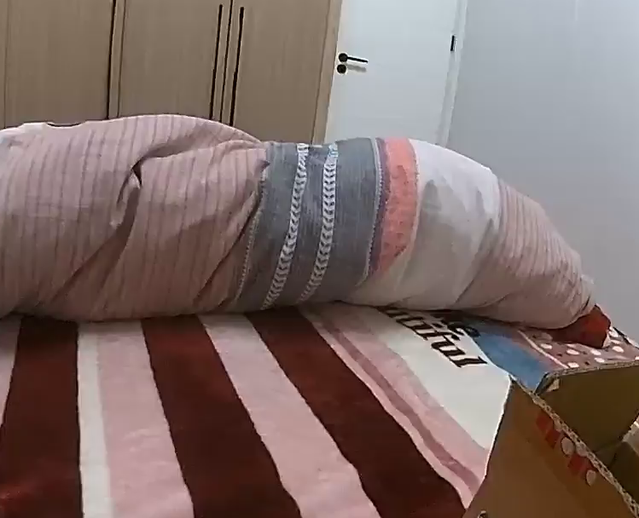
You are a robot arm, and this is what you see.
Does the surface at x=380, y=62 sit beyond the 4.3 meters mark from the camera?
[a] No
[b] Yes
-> a
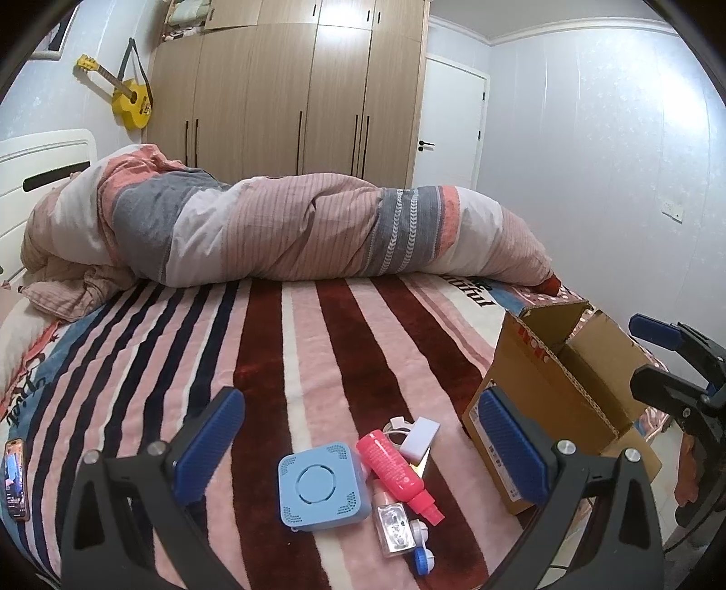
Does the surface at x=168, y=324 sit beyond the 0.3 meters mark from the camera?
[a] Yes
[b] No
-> a
